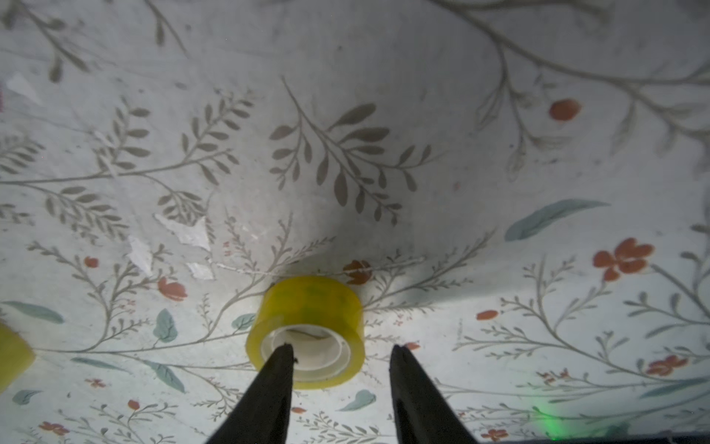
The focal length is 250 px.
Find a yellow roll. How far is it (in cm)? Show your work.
Position in the image: (309, 316)
Edge pixels: (249, 332), (363, 332)
Size in the image = 363 − 249 = 114 px
Actual size ≈ 4.5 cm
Depth = focal length × actual size ÷ size in the image = 250 × 4.5 ÷ 114 = 9.9 cm
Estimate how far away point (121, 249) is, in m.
0.101
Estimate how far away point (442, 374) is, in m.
0.134
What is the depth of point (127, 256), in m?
0.102
